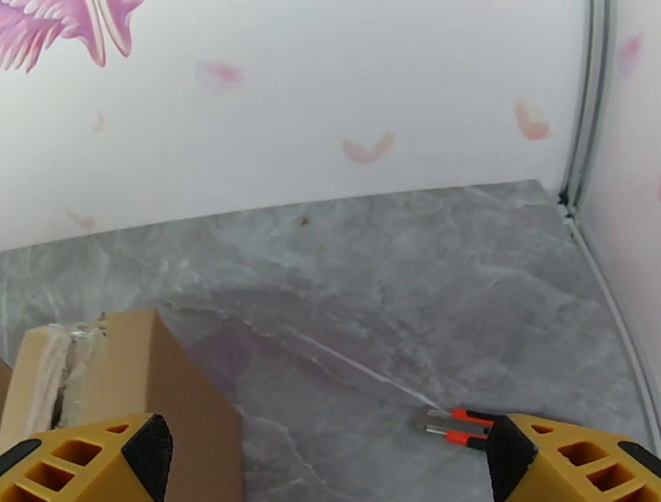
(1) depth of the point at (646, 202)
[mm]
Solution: 328
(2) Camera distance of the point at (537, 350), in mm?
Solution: 329
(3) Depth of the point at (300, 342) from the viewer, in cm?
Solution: 38.3
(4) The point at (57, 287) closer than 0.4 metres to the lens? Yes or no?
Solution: no
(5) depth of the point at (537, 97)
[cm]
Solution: 41.6
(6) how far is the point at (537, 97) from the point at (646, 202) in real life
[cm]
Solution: 19.5
